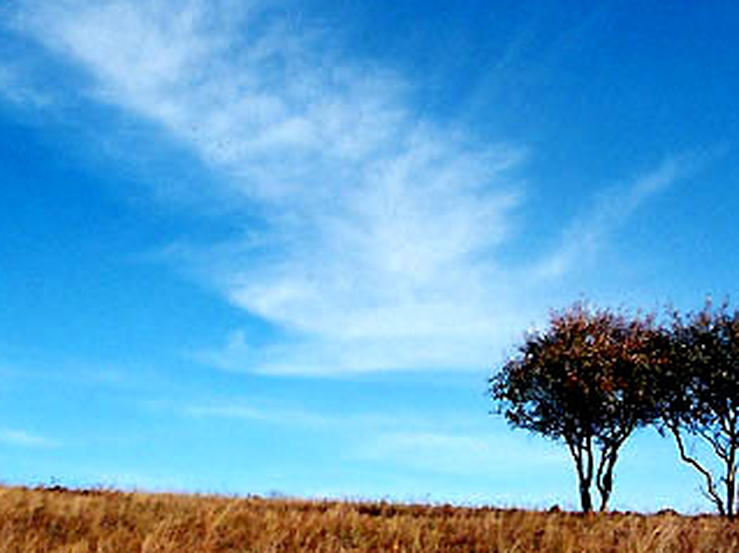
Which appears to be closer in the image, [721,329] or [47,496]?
[47,496]

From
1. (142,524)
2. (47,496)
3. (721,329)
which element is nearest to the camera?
(142,524)

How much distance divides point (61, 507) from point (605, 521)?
12063mm

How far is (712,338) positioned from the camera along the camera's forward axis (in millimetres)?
39815

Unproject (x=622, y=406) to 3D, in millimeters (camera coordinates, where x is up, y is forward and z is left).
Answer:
(-6592, 39592, -12749)

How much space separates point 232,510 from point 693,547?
1031 cm

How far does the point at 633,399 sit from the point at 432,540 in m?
26.5

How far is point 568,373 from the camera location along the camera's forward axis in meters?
38.9

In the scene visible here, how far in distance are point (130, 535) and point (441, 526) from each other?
6234 millimetres

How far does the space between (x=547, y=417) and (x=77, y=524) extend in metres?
27.9

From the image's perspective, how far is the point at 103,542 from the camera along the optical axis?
15.2 metres

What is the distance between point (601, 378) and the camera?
38524 millimetres

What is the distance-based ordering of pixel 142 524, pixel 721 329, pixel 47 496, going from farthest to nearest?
pixel 721 329 > pixel 47 496 > pixel 142 524

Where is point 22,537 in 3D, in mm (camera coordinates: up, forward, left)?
(-4788, 15615, 6221)

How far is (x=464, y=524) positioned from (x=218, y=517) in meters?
5.25

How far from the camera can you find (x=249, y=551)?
14.7 metres

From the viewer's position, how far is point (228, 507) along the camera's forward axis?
762 inches

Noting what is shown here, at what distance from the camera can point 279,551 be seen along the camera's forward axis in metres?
14.6

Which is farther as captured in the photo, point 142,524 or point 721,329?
point 721,329

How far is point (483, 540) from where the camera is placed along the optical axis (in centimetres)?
1573

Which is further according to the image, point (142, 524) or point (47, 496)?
point (47, 496)

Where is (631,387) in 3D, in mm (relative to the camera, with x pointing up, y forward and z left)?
(-5625, 39304, -13131)

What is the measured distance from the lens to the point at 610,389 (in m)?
38.9
